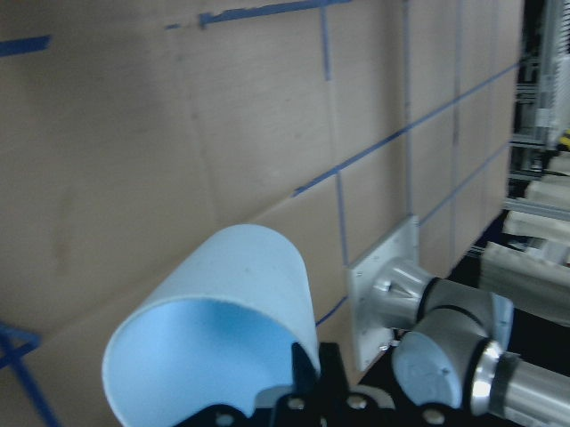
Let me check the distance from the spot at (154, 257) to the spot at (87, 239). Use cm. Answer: 7.7
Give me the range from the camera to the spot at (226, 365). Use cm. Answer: 18.2
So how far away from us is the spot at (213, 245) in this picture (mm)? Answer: 172
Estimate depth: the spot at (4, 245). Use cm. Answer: 33.6
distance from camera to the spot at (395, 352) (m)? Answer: 0.649
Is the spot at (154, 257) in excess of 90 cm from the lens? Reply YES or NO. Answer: NO
